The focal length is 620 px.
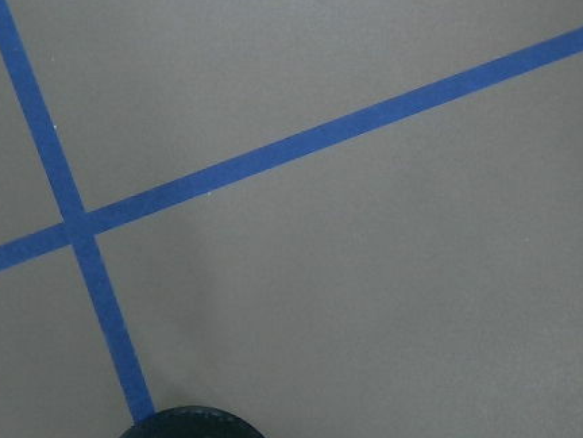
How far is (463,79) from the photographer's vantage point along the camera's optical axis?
271 mm

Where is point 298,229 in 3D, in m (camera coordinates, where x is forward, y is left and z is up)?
(0.265, -0.003, -0.004)

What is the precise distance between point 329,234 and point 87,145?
0.362 feet

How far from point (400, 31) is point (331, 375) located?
0.491 ft

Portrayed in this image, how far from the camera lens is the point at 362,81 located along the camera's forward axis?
10.58 inches

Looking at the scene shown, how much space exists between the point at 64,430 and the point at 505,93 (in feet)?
0.77

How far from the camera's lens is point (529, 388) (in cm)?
26.9

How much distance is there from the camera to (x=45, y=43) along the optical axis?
0.26 meters

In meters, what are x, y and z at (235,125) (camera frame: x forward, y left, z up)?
(0.265, 0.024, 0.040)

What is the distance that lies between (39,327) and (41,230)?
0.04 metres

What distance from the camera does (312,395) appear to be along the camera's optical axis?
0.26 meters

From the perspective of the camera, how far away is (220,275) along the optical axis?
26.3 centimetres

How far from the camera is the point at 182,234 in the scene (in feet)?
0.86

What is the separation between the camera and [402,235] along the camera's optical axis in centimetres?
26.8

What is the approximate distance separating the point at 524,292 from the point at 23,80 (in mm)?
232

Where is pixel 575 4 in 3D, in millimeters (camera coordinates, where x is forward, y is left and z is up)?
(274, -124, 94)

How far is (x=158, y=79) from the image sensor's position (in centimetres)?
26.4

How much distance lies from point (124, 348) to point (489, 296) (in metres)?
0.15
